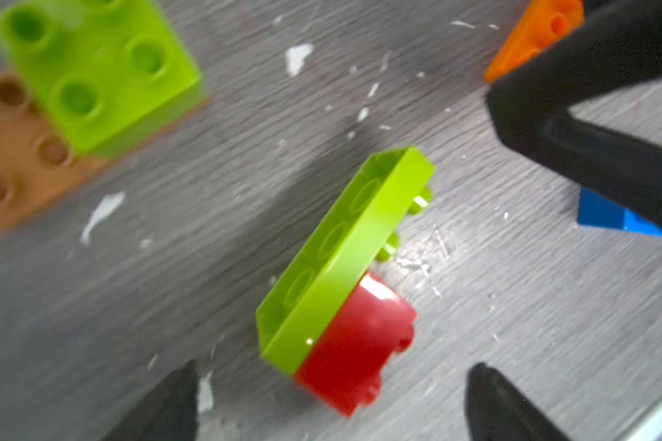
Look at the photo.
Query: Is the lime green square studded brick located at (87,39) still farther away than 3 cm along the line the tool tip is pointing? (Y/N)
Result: N.
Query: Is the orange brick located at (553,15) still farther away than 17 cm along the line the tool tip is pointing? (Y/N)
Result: N.
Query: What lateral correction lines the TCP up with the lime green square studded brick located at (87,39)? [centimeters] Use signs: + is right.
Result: -5.1
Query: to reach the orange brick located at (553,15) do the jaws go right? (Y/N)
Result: Y.
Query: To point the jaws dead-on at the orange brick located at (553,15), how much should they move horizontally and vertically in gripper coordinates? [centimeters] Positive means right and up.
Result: (8.4, 8.2)
